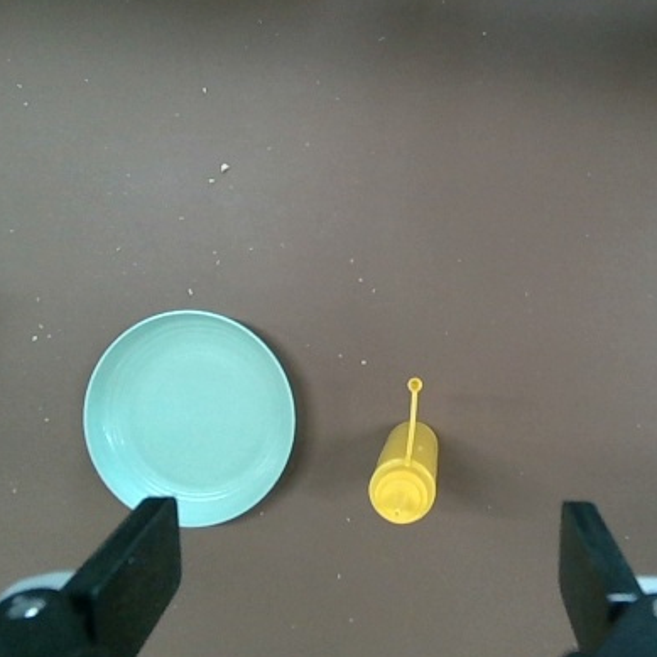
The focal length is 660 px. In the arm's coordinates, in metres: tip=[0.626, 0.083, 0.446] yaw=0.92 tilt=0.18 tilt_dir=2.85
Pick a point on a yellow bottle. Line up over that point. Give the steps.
Yellow bottle: pixel (406, 477)
Spot straight below the gripper: (435, 366)
Offset right in the image: about -0.018 m
Offset up in the image: about -0.065 m
Image right, in the arm's axes = (cos(yaw), sin(yaw)) = (cos(0.92), sin(0.92)) = (0.606, 0.796)
Image up, in the arm's axes = (-sin(yaw), cos(yaw)) = (-0.796, 0.606)
Move = offset right * image right + offset up * image up = -0.018 * (0.606, 0.796) + (-0.065) * (-0.796, 0.606) = (0.041, -0.054) m
Goal = tip + move = (0.626, 0.083) + (0.041, -0.054) = (0.667, 0.029) m
Distance to move = sqrt(0.041^2 + (-0.054)^2) = 0.068 m
Lined up already (within 0.02 m)? 0.068 >= 0.02, so no
